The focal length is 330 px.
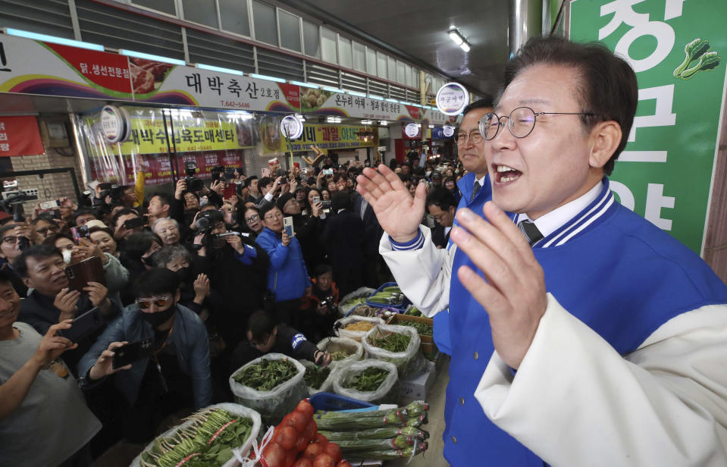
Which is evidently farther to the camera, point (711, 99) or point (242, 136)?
point (242, 136)

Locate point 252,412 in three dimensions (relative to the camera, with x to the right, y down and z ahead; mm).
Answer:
(-656, 1063, 1978)

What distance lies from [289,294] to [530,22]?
398 centimetres

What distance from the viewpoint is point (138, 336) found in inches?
83.8

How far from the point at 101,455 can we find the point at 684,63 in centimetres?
403

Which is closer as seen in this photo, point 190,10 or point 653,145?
point 653,145

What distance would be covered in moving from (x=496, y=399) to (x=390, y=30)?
10228mm

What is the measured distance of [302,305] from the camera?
378 cm

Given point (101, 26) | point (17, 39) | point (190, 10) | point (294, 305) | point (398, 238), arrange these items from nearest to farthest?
point (398, 238) → point (294, 305) → point (17, 39) → point (101, 26) → point (190, 10)

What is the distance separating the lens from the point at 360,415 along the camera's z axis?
2.01m

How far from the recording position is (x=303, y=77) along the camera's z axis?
33.8 feet

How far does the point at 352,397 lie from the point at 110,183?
537 cm

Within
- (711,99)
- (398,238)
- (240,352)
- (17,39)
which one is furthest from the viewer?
(17,39)

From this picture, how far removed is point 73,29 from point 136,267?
5.59 meters

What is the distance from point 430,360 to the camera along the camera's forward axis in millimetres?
2977

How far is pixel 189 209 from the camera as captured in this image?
4.70 m

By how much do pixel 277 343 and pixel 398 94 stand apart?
14826 mm

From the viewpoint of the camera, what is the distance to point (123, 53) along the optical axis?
6.18m

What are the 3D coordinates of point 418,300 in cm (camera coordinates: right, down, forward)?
(22, 27, 135)

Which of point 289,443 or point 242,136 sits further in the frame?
point 242,136

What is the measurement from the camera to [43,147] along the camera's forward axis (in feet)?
21.1

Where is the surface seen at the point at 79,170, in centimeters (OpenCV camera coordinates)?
(-602, -133, 709)

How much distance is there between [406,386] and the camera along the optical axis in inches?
104
